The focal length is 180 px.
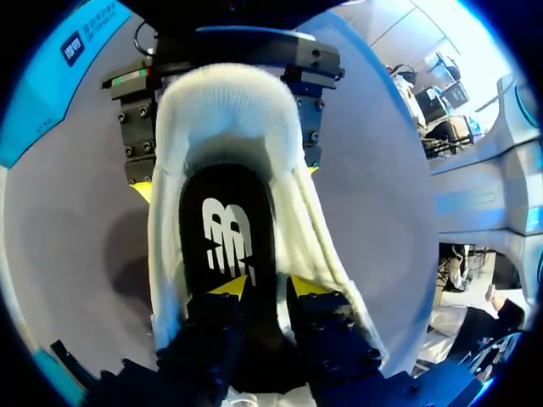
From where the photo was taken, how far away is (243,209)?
0.10 metres

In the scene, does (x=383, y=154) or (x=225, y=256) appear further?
(x=383, y=154)

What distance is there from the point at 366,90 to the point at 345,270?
29.1cm

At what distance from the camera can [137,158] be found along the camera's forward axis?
7.6cm

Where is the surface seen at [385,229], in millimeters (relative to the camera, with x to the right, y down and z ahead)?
(151, 28, 198)

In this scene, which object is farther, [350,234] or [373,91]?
[373,91]

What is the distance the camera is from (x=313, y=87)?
0.266 feet

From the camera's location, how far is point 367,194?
194 mm

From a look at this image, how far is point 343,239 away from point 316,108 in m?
0.14

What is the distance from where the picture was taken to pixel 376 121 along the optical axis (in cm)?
22.0

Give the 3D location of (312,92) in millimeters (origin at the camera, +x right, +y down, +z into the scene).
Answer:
(24, -65, 84)

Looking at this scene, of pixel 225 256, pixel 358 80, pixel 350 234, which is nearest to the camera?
pixel 225 256

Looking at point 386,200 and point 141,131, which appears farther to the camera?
point 386,200

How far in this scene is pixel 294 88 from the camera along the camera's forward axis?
81 mm

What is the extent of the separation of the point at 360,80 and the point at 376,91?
0.04 m

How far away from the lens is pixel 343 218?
0.18 metres

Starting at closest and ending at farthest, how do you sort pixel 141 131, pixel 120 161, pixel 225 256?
1. pixel 141 131
2. pixel 225 256
3. pixel 120 161

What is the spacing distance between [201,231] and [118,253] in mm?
104

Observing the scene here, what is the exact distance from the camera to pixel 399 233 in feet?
0.68

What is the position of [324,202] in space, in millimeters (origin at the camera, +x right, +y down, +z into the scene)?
(55, -6, 175)

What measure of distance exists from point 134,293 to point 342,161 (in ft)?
0.84

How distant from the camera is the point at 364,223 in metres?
0.19

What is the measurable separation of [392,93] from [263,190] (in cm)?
38.8
